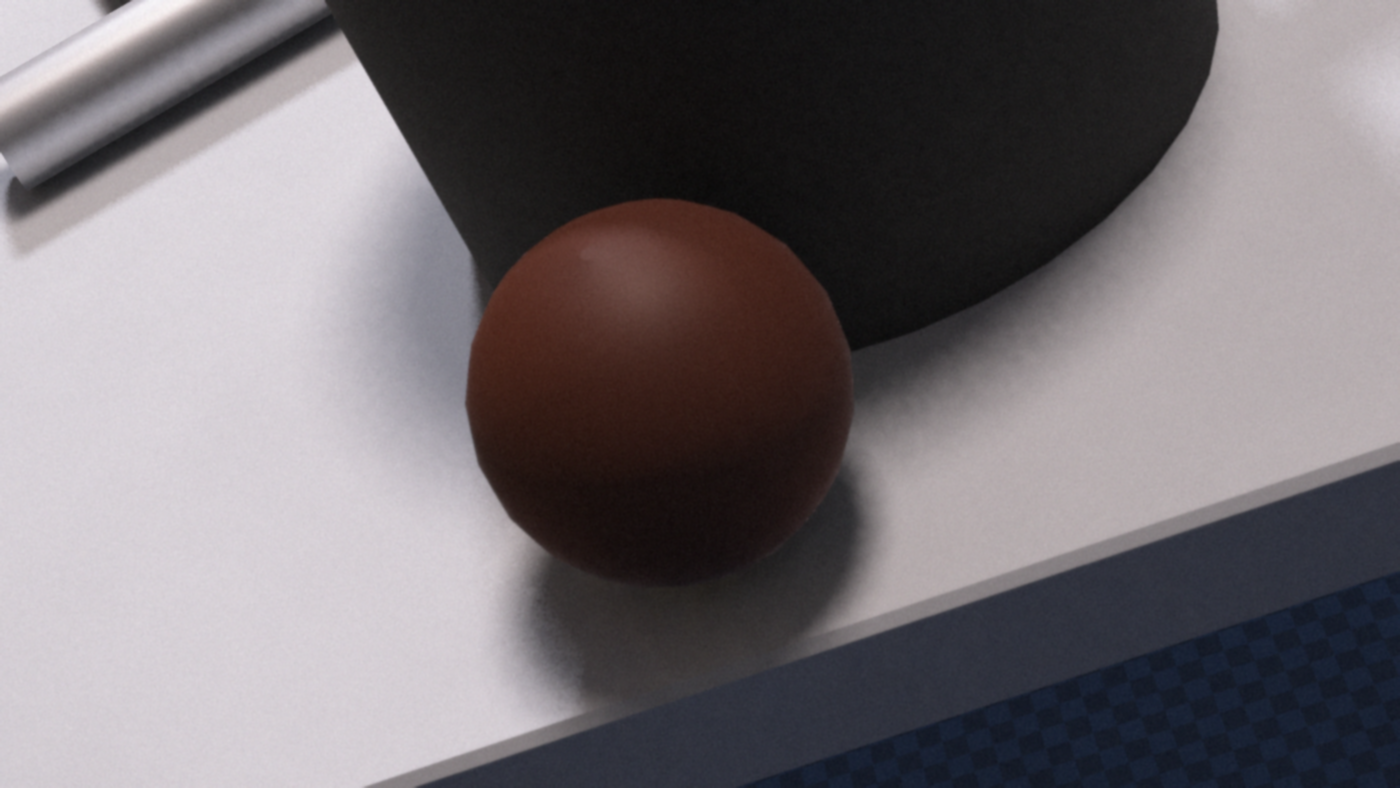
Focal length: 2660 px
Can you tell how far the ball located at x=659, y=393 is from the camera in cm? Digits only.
42.4

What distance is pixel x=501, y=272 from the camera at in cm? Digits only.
52.6

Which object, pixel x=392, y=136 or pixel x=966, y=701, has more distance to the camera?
pixel x=392, y=136

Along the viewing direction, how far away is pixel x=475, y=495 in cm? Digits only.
50.7

